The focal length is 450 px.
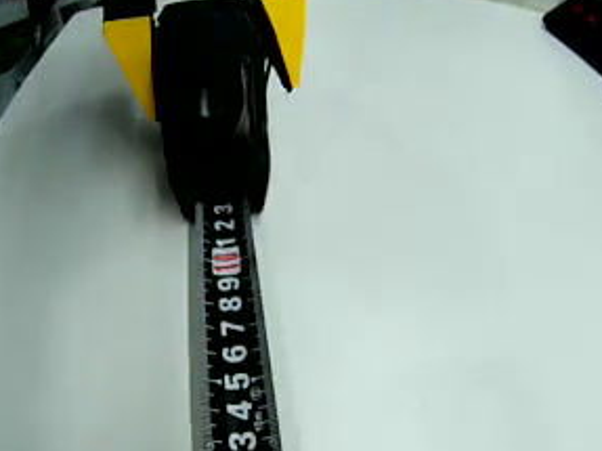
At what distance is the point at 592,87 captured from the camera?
345 millimetres

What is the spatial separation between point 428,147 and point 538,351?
0.412 feet

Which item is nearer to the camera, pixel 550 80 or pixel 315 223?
pixel 315 223

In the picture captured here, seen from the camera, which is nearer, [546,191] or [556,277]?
[556,277]

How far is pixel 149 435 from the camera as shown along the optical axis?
0.419ft

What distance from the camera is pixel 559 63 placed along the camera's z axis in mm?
366

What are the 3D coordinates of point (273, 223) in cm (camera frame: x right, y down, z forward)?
(-1.2, -0.1, 19.5)

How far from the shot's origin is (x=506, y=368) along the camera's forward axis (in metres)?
0.153

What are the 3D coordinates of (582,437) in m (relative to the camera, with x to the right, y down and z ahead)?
(0.113, 0.076, 0.133)

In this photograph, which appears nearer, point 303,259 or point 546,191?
point 303,259

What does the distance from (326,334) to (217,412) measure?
5.1 centimetres

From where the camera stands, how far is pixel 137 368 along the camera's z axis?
5.68 inches

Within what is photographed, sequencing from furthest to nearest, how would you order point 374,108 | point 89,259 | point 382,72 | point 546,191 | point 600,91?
1. point 600,91
2. point 382,72
3. point 374,108
4. point 546,191
5. point 89,259

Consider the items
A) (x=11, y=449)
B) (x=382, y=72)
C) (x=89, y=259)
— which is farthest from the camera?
(x=382, y=72)

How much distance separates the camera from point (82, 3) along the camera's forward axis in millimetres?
899

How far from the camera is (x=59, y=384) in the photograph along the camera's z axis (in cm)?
13.6

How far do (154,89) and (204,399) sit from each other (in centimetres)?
13.6

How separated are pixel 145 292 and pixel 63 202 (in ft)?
0.254

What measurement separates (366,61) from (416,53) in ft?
0.167

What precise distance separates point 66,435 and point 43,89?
28.0 cm

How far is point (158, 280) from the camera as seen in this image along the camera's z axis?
0.561 feet

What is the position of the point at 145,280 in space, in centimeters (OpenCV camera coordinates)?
(-6.2, 2.1, 17.1)

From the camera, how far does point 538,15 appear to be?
19.12 inches
